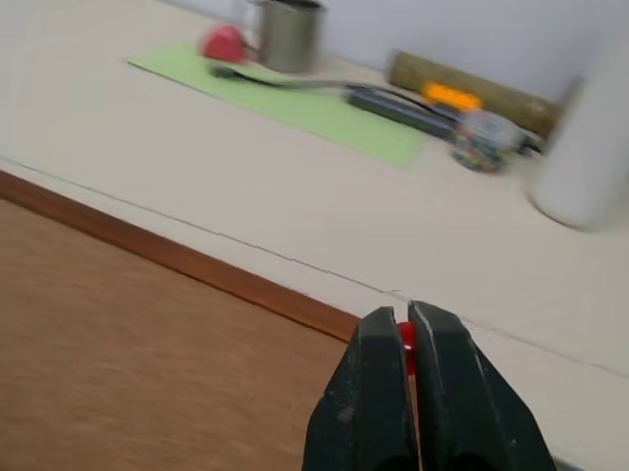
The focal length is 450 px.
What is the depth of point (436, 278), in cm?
30.1
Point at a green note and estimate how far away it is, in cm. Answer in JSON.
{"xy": [323, 114], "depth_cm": 45.5}
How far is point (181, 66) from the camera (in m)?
0.464
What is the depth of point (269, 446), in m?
0.179
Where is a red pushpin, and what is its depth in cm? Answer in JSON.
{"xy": [223, 44], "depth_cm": 48.9}
